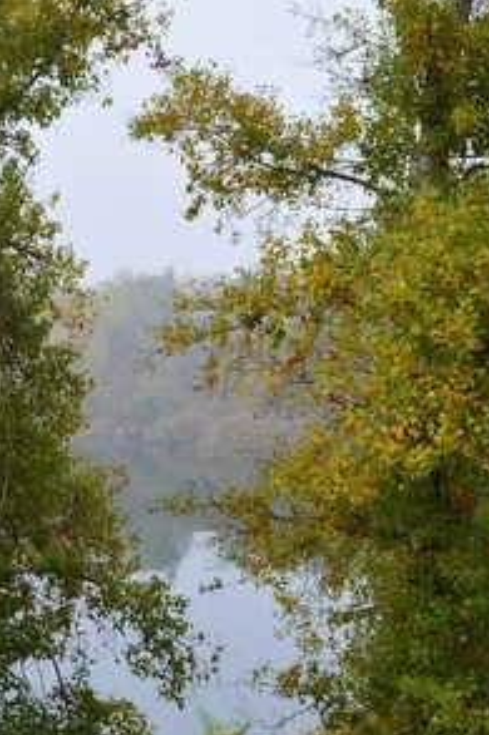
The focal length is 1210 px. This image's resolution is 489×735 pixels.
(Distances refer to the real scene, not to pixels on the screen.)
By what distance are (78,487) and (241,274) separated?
3.16 meters

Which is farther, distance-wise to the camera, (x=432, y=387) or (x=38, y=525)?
(x=38, y=525)

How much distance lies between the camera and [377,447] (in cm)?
890

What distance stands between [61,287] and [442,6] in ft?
15.4

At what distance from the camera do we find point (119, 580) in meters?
11.5

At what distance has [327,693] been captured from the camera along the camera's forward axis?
1058cm

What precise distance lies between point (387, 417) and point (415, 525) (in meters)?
1.87

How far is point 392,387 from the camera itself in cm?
946

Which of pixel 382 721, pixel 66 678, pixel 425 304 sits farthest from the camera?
pixel 66 678

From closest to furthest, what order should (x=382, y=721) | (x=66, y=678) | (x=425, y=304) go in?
(x=425, y=304)
(x=382, y=721)
(x=66, y=678)

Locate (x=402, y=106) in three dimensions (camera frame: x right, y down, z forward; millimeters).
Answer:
(1382, -2272, 10857)

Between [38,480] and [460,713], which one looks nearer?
[460,713]

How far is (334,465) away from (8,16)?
5.73 metres

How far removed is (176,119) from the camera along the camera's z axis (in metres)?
12.1

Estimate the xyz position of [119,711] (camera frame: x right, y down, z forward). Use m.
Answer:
(-1.21, 3.32, 11.43)

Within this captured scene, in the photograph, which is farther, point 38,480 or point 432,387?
point 38,480

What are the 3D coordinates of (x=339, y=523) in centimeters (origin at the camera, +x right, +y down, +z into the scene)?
(85, 139, 1076)

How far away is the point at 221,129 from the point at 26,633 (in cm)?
522

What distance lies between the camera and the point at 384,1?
35.9 ft

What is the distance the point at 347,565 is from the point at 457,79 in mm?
4528

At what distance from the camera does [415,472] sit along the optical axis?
29.5 feet

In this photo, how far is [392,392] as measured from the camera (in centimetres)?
937

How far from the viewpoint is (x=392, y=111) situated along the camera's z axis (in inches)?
446
